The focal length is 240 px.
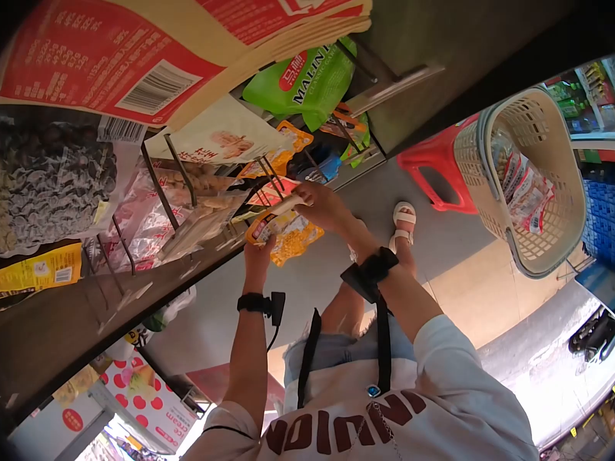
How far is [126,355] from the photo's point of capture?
37.3 centimetres

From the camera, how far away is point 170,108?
9.3cm

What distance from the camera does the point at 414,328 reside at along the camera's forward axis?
297mm

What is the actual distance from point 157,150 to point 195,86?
21.7 cm

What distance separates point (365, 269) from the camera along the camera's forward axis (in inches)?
12.82

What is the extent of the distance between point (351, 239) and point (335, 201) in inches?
2.62

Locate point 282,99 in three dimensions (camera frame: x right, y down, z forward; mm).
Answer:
(-25, -131, 211)

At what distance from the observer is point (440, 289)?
1.221 m

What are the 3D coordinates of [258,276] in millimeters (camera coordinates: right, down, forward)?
(-101, 93, 469)

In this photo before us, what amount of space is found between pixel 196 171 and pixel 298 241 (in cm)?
30.0

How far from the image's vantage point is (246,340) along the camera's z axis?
1.223 ft

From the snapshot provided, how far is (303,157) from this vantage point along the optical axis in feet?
2.405

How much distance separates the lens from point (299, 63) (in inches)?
7.10

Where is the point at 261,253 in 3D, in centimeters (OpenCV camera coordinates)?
(-9.5, 4.7, 47.9)

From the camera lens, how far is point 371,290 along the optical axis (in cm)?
33.7
